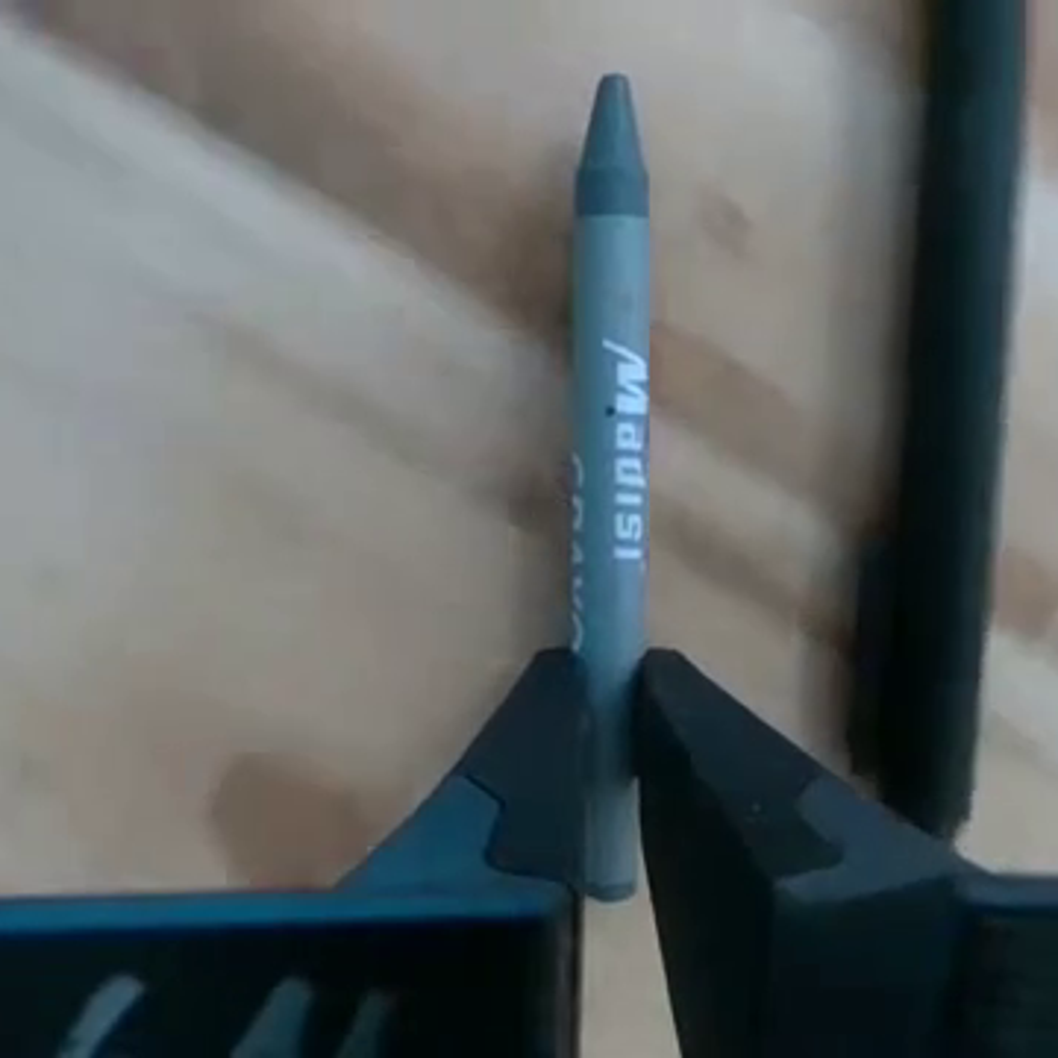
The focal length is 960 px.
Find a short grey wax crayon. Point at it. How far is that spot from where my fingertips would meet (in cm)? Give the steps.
Where the fingertips would meet: at (621, 694), depth ≈ 10.9 cm
Short grey wax crayon: at (609, 180), depth ≈ 9.4 cm
Ahead = object depth - fingertip depth = 9.4 - 10.9 = -1.5 cm
Right of the fingertips ≈ -0.3 cm
Down from the fingertips ≈ -5.3 cm
Distance = √(ahead² + right² + down²) = √((-1.5)² + (-0.3)² + (-5.3)²) = 5.5 cm
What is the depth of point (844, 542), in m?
0.109
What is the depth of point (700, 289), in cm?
10.5
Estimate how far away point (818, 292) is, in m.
0.105
